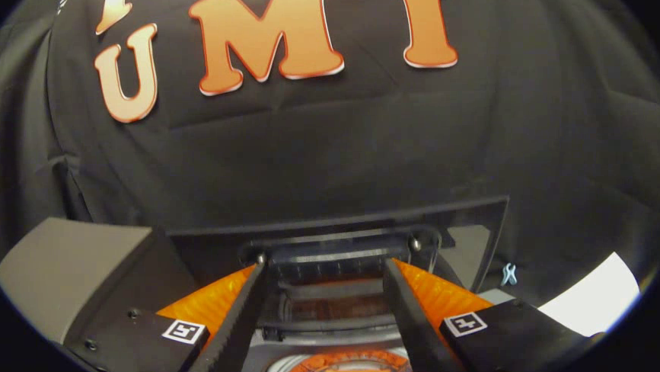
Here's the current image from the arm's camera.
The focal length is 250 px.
which of pixel column 304, row 181 and pixel column 260, row 46 does the camera see from farther away
Reply in plain English.
Pixel column 304, row 181 is deeper.
200 millimetres: is pixel column 377, row 1 farther than that from the camera? Yes or no?
Yes
Based on this photo, what's the distance between pixel column 230, row 25 and pixel column 218, row 123? A rough figure will do. Reply in plain English.
Straight line: 300 millimetres.
